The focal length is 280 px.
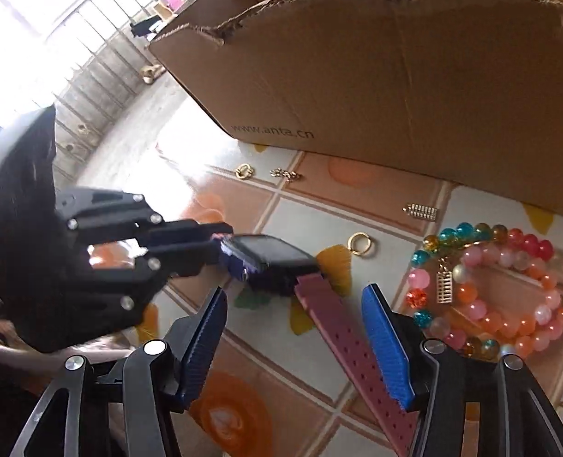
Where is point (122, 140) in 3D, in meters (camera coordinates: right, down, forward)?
(-1.090, -0.590, 1.654)

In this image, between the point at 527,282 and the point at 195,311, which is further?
the point at 195,311

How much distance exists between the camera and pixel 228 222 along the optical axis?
197 millimetres

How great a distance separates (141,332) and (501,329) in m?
0.232

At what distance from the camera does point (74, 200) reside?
16.2 centimetres

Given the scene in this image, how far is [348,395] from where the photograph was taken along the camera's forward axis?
0.116m

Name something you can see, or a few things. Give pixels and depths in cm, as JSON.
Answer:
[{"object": "watch", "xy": [273, 261], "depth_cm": 13.9}]

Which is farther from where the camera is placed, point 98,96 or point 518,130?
point 98,96

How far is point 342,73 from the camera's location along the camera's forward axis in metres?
0.099

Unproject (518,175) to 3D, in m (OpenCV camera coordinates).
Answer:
(0.105, -0.024, 0.093)

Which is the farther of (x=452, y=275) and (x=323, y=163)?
(x=323, y=163)

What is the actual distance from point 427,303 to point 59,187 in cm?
260.8

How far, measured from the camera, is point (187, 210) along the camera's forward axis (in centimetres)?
22.4

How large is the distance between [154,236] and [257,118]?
0.099 meters

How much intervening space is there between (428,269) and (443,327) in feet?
0.097

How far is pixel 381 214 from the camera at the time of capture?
14.9 cm

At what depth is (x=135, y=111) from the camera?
5.833 feet

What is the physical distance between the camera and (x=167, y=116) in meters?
1.438
